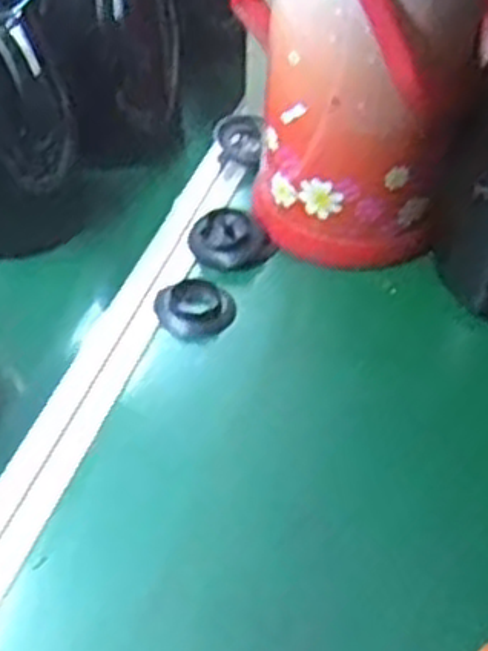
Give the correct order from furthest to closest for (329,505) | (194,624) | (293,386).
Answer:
(293,386)
(329,505)
(194,624)

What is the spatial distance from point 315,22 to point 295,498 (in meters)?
0.326

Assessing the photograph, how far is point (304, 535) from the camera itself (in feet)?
2.239

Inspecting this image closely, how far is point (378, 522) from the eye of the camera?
2.252ft

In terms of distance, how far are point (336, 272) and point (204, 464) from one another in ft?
0.718

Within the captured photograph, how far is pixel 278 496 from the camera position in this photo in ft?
2.308

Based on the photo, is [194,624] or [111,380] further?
[111,380]

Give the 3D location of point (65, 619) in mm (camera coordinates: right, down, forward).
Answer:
(-103, 168, 608)

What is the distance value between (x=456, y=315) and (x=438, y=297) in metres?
0.021

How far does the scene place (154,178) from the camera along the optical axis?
902mm

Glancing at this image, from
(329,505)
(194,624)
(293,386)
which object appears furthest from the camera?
(293,386)

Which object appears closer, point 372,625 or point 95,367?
point 372,625

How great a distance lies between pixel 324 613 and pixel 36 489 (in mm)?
201

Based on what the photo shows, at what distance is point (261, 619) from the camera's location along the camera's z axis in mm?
633

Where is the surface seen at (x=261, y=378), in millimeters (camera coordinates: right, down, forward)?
(13, 39, 773)

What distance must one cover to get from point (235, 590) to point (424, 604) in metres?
0.115

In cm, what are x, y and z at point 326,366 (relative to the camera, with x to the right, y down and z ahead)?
(6.1, 3.0, 78.4)

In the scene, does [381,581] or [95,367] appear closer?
[381,581]

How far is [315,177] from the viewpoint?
0.804 metres

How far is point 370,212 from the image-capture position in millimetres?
817

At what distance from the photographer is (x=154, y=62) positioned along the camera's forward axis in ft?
2.970

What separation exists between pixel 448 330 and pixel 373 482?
157 millimetres

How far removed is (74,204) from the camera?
2.793 feet
